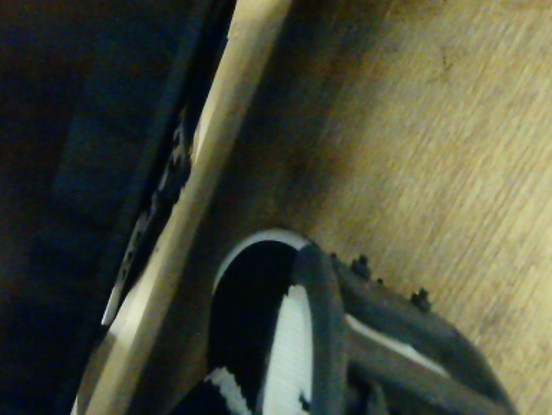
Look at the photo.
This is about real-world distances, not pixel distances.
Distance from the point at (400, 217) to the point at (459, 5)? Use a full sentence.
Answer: The point at (400, 217) lies at a distance from the point at (459, 5) of about 6.3 centimetres.
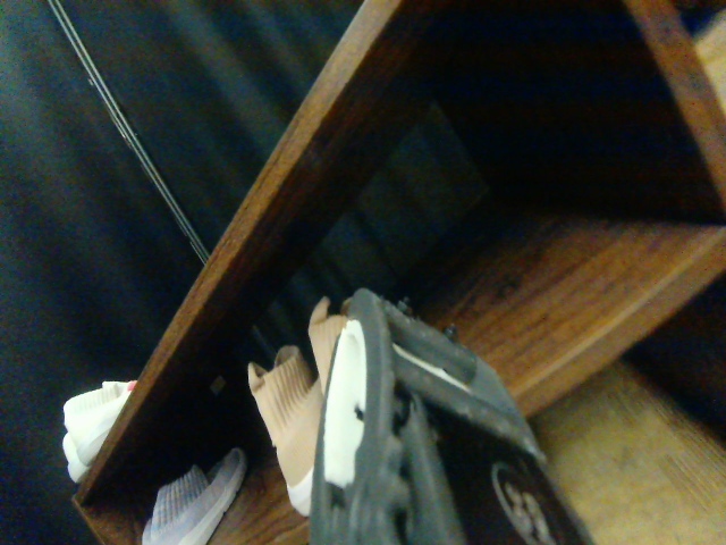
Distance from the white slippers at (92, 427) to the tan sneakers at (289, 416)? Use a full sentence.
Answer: The white slippers at (92, 427) lies at a distance from the tan sneakers at (289, 416) of about 22.8 centimetres.
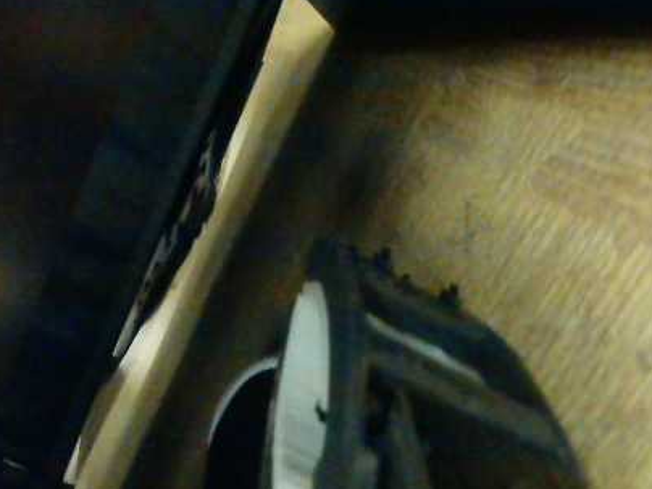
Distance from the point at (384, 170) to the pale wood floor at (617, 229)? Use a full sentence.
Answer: The point at (384, 170) lies at a distance from the pale wood floor at (617, 229) of about 7.5 centimetres.
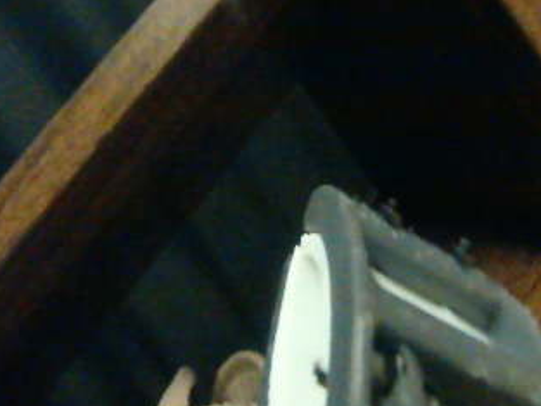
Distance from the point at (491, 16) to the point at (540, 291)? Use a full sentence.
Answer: The point at (491, 16) lies at a distance from the point at (540, 291) of about 10.1 centimetres.
